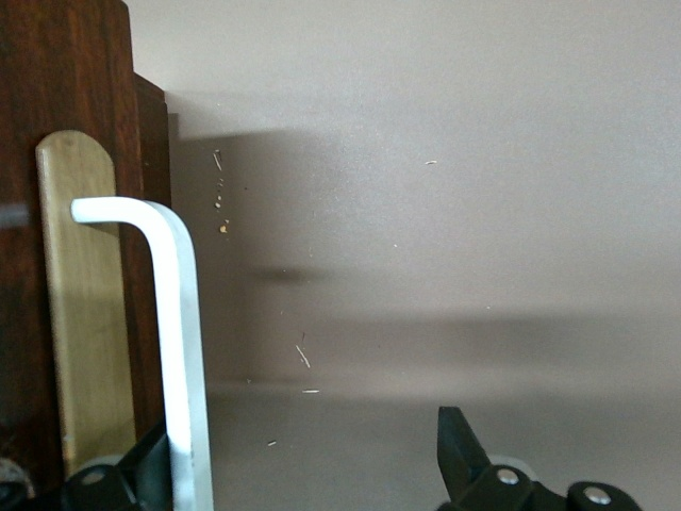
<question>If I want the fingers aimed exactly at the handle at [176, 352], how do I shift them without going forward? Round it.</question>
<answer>Shift it 0.04m to the left and 0.04m up.</answer>
